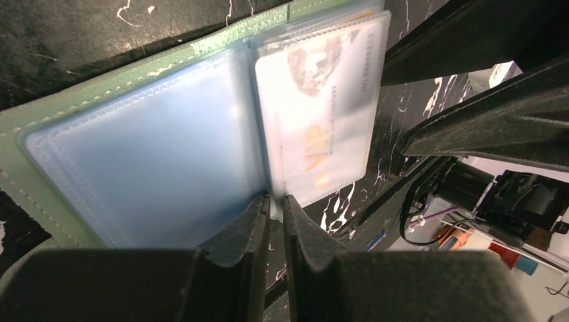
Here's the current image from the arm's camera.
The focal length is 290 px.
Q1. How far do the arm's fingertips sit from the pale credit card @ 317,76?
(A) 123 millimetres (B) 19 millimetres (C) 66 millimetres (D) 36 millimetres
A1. C

